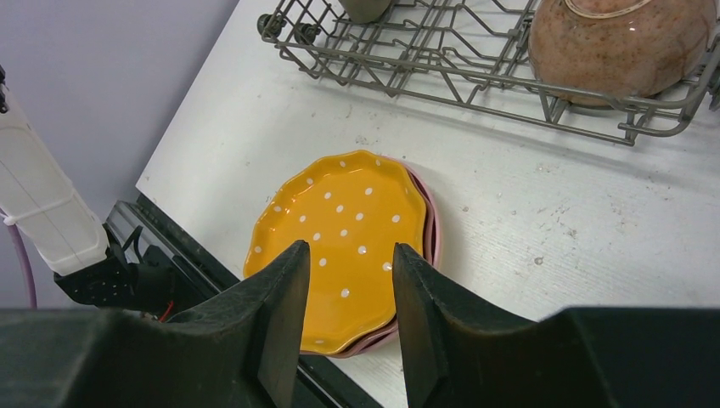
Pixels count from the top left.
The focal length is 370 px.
The pink plates at (431, 223) nearer to the lens than the yellow white-dotted plate at (340, 229)? Write 1 for yes and 0 for no. 1
Looking at this photo, what's the depth of pixel (557, 327)? No need to be exact. Write numbers in words. three centimetres
Estimate, in the real 3D scene, the distance from pixel (596, 300) to the pink plates at (431, 223). No need to be exact. Write numbers in words. thirteen centimetres
How far away does pixel (95, 189) sit from the point where this was shot? No need to be exact. Write numbers in words. sixty-nine centimetres
